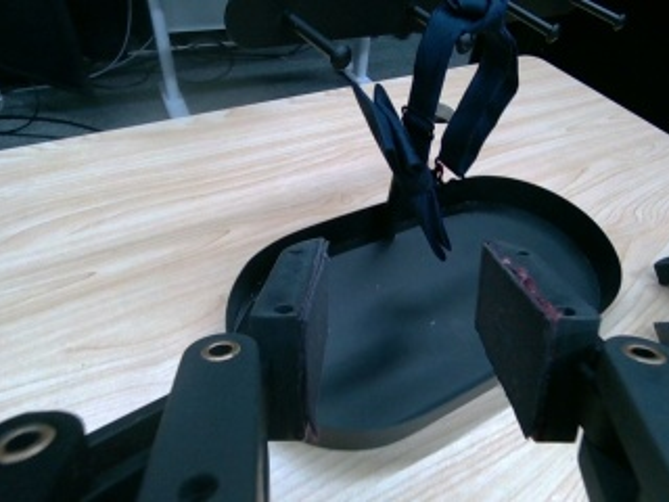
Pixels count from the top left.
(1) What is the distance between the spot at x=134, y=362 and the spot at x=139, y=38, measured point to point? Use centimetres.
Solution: Around 183.8 cm.
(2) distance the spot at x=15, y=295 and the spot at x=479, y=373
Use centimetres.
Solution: Around 30.9 cm.
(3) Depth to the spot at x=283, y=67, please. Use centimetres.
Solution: Around 190.4 cm.
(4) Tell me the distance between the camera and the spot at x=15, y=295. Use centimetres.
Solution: Around 31.0 cm.
